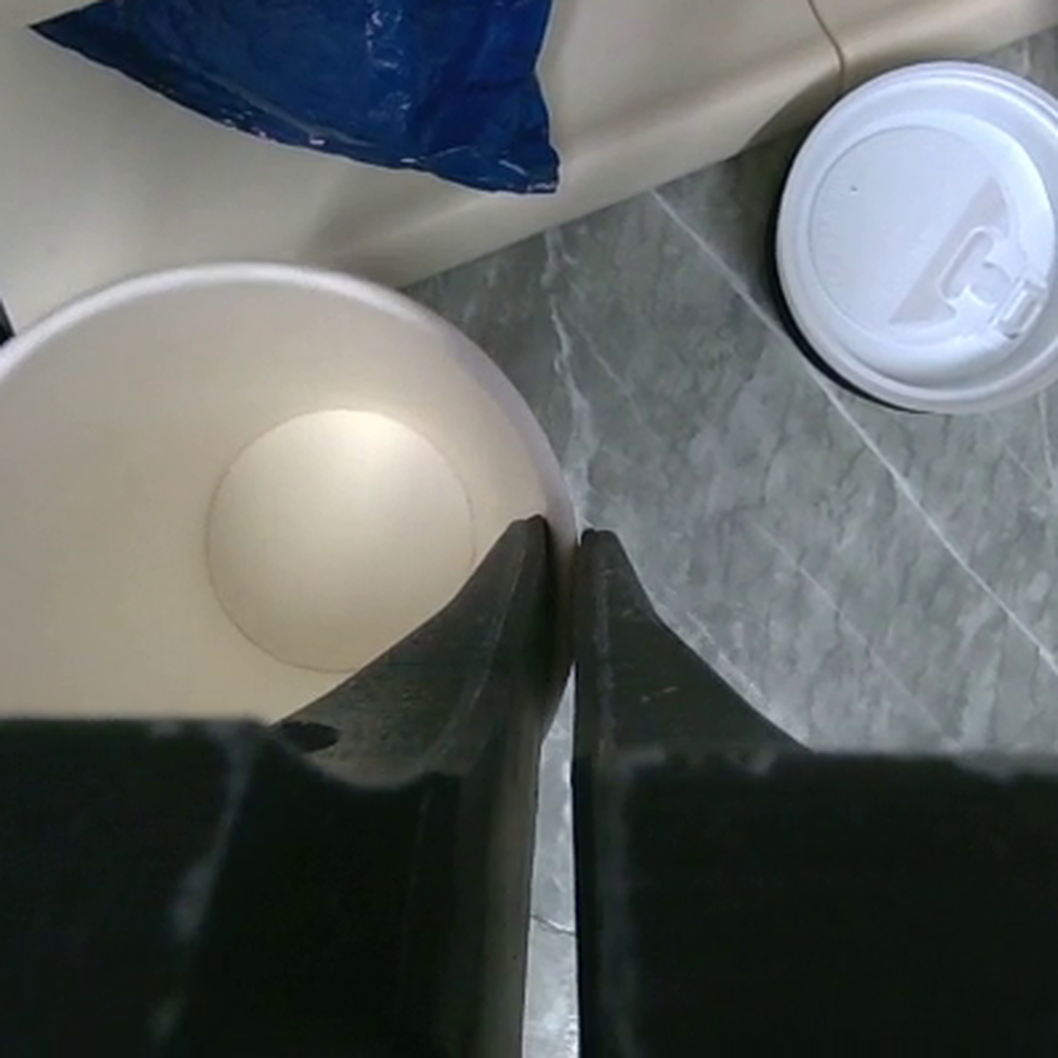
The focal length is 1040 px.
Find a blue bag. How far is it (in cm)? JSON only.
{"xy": [380, 35], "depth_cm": 22.5}
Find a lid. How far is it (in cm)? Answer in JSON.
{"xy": [950, 208], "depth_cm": 28.3}
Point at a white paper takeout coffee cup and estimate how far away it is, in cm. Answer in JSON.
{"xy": [221, 481], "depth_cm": 18.4}
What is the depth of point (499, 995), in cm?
9.2
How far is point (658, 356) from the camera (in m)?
0.305
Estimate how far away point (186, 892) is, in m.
0.033
